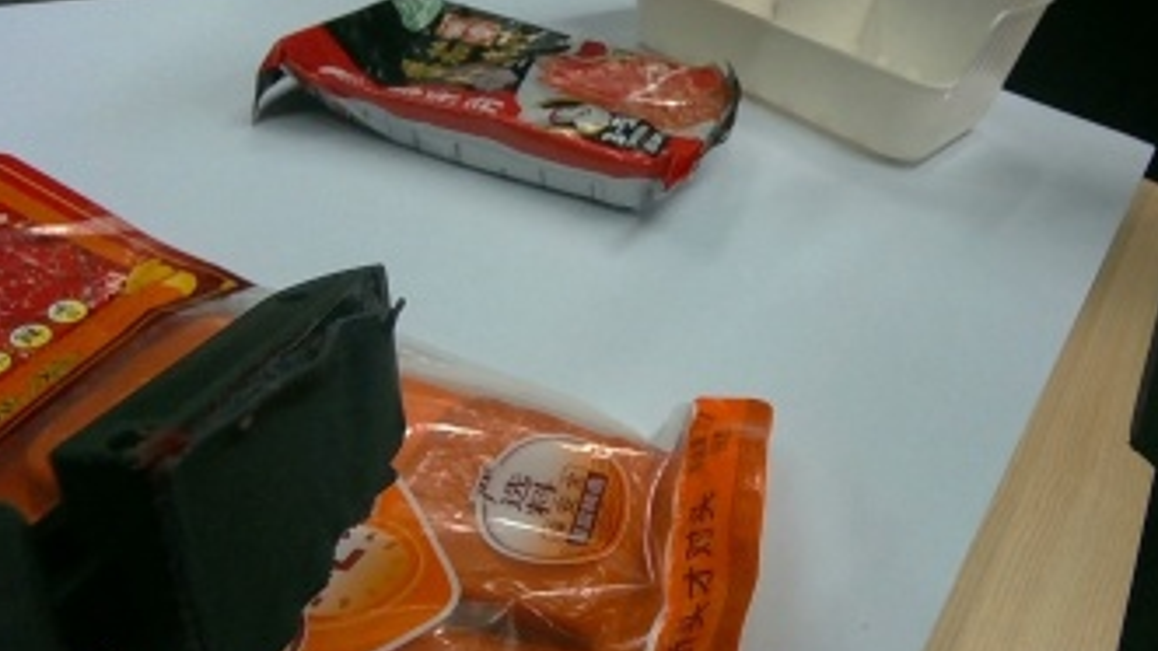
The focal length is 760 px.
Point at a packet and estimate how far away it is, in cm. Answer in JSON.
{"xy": [519, 99], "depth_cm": 33.7}
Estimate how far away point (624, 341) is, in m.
0.259
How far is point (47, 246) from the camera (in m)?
0.217
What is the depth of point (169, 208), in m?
0.267
